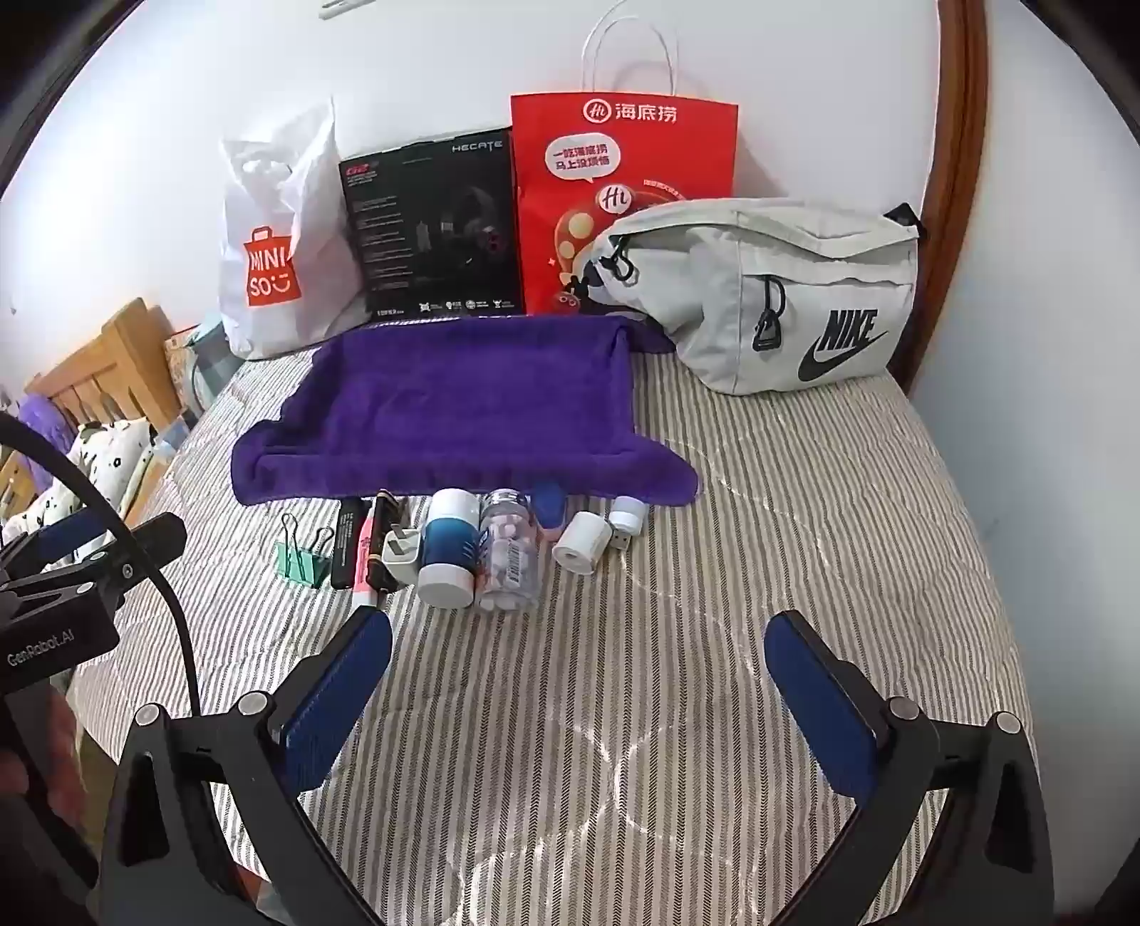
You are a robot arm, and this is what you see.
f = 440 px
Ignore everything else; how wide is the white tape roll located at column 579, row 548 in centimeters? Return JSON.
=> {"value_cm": 2.7}
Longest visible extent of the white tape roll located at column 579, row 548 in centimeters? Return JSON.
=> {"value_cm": 4.0}
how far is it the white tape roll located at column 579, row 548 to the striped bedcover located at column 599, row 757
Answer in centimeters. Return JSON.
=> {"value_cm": 12.7}
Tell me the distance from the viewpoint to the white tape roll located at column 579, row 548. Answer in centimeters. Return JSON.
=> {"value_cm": 26.9}
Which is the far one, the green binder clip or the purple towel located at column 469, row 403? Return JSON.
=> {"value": "purple towel"}
